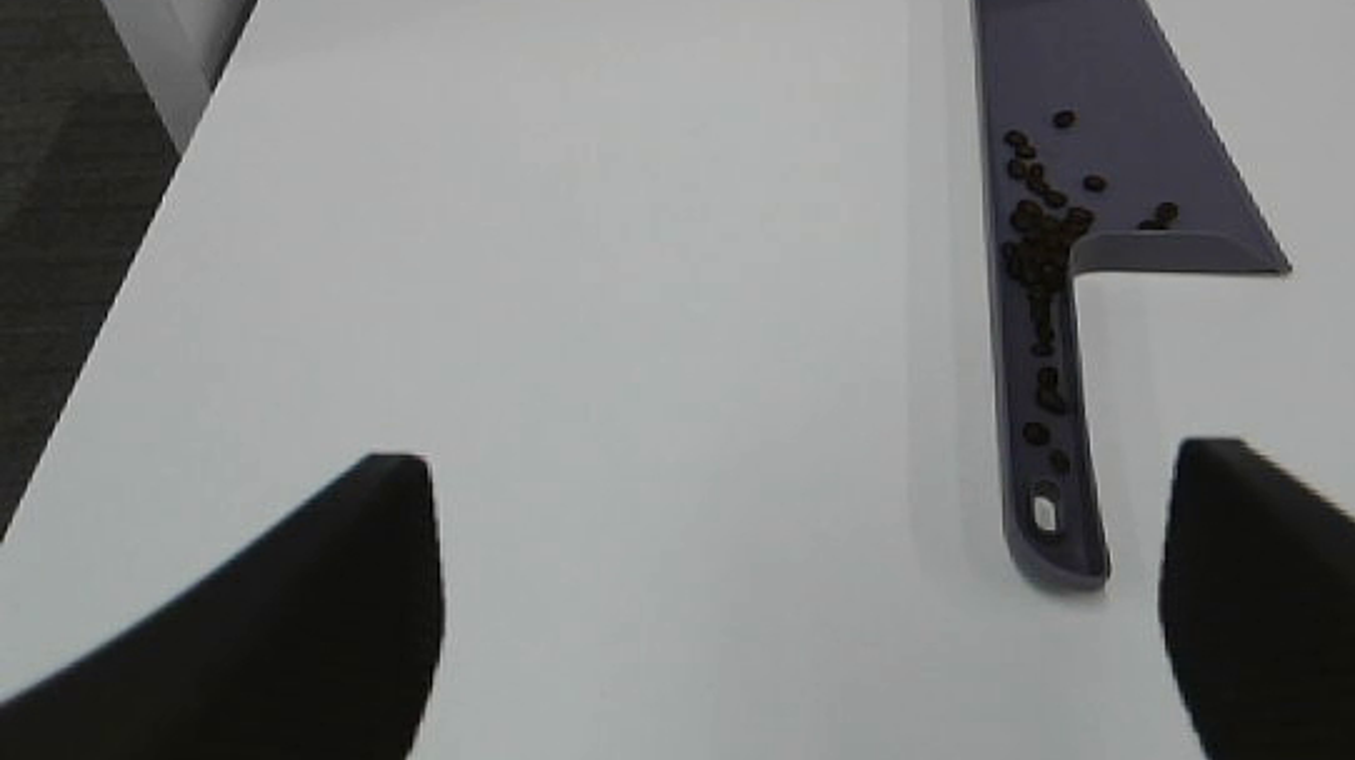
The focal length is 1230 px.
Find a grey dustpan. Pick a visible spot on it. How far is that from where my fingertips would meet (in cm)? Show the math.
Where the fingertips would meet: at (794, 532), depth ≈ 12.1 cm
Grey dustpan: at (1101, 123), depth ≈ 52.3 cm
Ahead = object depth - fingertip depth = 52.3 - 12.1 = 40.2 cm
Right of the fingertips ≈ 13.0 cm
Down from the fingertips ≈ -6.8 cm
Total distance = √(ahead² + right² + down²) = √(40.2² + 13.0² + (-6.8)²) = 42.8 cm
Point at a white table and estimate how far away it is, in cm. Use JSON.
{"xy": [628, 163], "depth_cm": 51.2}
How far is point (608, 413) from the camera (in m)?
0.430
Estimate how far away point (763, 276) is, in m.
0.471
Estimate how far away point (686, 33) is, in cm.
56.8
